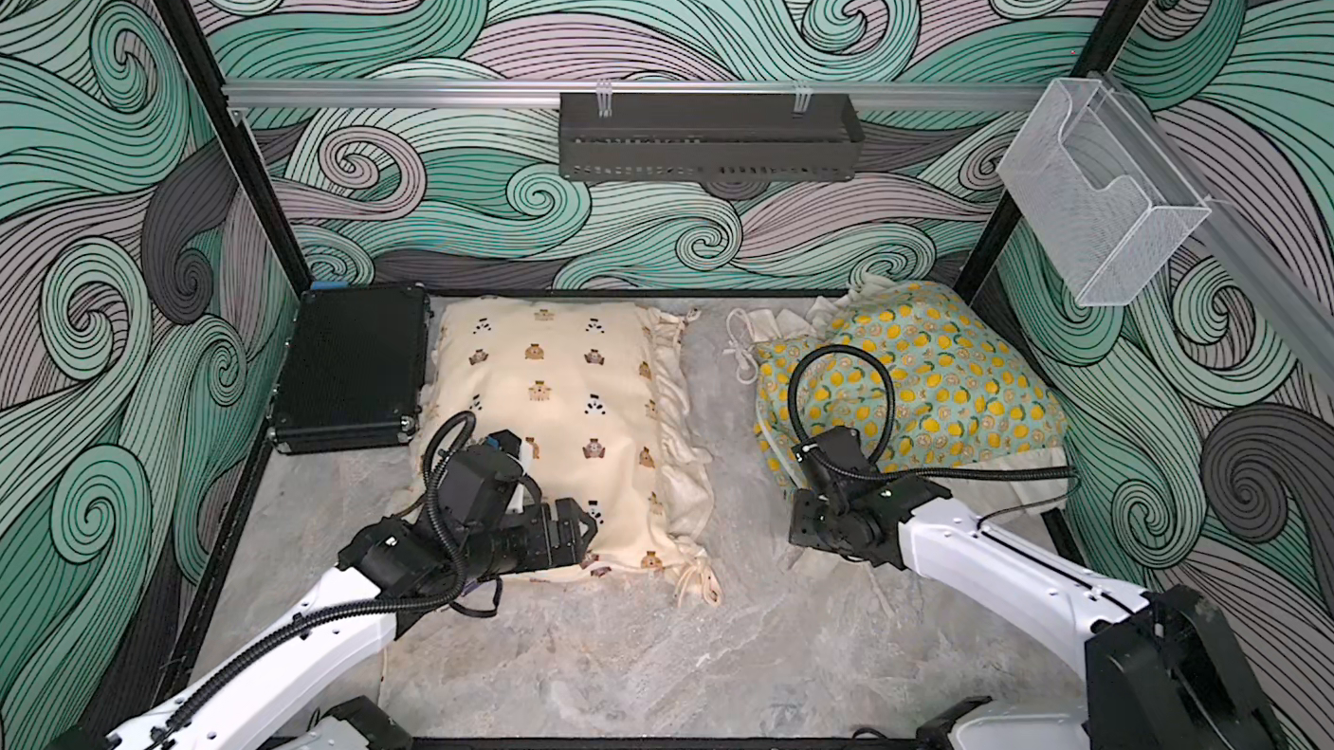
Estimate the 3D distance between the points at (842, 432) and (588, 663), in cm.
41.5
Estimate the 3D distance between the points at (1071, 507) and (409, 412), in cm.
97.2
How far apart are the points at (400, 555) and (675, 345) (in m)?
0.668
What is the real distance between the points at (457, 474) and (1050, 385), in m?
0.909
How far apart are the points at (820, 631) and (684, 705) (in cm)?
19.6
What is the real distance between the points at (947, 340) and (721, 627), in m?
0.534
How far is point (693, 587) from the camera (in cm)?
88.5
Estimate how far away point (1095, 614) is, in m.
0.458
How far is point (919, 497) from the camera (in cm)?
62.5
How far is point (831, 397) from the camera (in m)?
1.061
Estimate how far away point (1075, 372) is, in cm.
99.8
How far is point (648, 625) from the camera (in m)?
0.864
